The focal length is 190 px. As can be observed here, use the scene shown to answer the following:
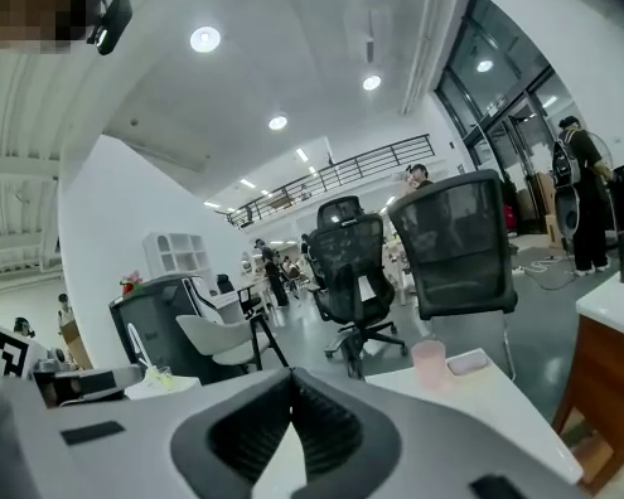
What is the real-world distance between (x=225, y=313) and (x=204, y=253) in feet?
3.834

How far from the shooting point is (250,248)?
5135 millimetres

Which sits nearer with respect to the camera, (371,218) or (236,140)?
(371,218)

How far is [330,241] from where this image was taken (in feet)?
3.961

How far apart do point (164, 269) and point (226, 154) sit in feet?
19.052

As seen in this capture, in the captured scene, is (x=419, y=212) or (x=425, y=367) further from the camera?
(x=419, y=212)

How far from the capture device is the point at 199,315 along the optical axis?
1244 mm

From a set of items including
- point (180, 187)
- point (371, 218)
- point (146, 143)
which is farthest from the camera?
point (146, 143)

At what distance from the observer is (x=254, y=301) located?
3.538 meters

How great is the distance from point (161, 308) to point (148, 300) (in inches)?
4.29

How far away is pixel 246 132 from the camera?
5859 mm

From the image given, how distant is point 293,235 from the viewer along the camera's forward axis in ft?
21.846

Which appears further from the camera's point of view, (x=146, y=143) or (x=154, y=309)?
(x=146, y=143)

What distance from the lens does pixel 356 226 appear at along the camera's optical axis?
120.7cm

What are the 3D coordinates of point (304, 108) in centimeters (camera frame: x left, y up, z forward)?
(16.7, 461.1, 562.8)

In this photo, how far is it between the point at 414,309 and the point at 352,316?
45.78 inches

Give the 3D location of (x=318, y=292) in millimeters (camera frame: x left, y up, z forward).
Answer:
(-52, -337, 1452)

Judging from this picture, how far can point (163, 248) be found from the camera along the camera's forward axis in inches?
88.34

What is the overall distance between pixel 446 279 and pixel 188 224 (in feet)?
12.393

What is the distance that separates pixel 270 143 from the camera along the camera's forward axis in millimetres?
6247

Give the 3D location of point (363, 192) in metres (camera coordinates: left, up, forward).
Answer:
(-1.653, 1.848, 6.024)

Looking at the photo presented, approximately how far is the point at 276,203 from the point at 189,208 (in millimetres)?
3977

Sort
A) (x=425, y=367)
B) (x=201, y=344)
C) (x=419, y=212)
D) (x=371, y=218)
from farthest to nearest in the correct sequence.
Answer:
(x=371, y=218) > (x=201, y=344) > (x=419, y=212) > (x=425, y=367)
